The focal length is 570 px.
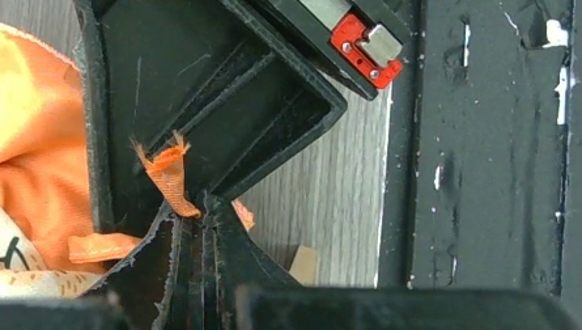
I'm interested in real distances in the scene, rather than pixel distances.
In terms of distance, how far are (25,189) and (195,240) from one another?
0.266 ft

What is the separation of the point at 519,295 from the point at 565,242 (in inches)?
9.27

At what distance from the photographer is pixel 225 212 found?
4.96 inches

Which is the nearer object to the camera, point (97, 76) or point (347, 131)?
point (97, 76)

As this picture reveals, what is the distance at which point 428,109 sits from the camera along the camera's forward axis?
0.262 meters

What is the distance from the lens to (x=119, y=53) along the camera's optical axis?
12.9cm

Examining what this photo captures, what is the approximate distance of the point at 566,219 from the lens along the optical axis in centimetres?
25.1

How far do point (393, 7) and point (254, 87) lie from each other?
39 mm

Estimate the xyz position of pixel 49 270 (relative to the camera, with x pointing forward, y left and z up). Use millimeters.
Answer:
(145, 65, -28)

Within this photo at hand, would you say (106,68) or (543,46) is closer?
(106,68)

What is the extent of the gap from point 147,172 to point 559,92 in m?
0.189

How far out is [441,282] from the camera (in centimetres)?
25.9

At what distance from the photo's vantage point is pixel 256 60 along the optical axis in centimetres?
13.9

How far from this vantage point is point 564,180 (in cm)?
25.4

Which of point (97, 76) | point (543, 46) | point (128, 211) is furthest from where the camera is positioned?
point (543, 46)

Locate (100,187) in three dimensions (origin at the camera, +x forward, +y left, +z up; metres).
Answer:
(0.142, 0.050, -0.006)

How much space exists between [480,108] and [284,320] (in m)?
0.242

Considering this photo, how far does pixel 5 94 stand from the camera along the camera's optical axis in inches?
6.51

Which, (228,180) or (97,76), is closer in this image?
(97,76)

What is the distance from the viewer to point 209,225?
118mm

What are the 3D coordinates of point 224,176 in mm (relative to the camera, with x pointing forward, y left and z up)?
(157, 19, -3)

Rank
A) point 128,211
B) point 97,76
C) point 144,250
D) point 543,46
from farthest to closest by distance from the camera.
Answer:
1. point 543,46
2. point 128,211
3. point 97,76
4. point 144,250

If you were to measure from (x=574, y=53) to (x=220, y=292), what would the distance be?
0.224 metres
